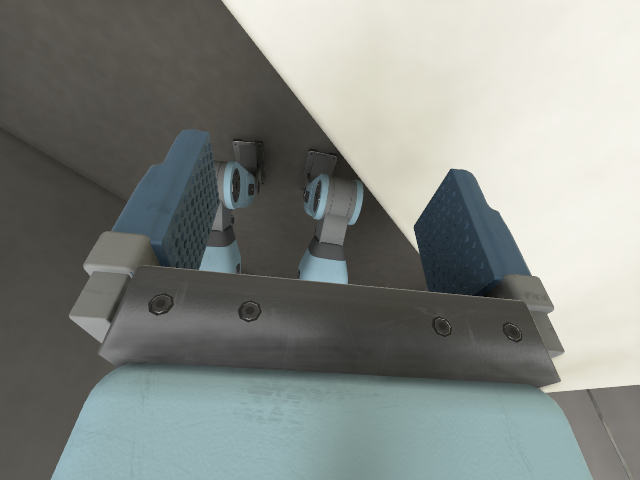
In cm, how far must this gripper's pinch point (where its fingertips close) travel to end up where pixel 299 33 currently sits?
11.5

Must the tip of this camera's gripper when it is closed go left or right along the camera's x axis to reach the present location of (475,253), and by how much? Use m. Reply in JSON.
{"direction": "right", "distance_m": 0.049}

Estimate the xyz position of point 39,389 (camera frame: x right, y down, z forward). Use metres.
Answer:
(-0.965, 0.514, 1.019)

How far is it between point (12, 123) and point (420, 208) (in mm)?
1637

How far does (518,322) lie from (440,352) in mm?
24

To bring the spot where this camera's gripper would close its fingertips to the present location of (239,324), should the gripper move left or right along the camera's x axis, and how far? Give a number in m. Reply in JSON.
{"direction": "left", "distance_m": 0.020}

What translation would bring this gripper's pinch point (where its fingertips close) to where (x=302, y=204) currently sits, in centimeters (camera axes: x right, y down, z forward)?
(-9.2, -15.7, 137.7)

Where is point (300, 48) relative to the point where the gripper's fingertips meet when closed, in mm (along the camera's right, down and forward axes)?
(-15, -97, 57)

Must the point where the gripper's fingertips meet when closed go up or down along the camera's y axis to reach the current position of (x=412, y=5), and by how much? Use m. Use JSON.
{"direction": "up", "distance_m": 0.109}

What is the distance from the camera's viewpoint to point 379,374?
0.061 m

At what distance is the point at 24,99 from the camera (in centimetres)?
109.2

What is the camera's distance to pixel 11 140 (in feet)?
3.934

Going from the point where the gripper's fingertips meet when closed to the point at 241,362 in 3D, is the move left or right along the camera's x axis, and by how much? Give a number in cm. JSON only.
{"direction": "left", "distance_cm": 1.8}

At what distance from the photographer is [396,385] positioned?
59 millimetres

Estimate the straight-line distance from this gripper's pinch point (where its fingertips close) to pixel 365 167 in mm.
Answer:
140

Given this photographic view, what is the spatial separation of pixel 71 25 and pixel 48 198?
69.3cm

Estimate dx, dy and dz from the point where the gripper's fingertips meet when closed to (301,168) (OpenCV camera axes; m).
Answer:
(-0.086, -0.296, 1.195)

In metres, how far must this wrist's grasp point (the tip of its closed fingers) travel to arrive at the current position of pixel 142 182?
0.070

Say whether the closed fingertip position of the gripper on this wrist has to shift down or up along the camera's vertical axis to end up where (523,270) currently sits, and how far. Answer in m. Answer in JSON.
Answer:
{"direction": "down", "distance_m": 0.033}

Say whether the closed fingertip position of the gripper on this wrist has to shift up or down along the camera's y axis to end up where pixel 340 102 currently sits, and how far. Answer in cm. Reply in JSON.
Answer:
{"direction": "up", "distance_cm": 7.5}
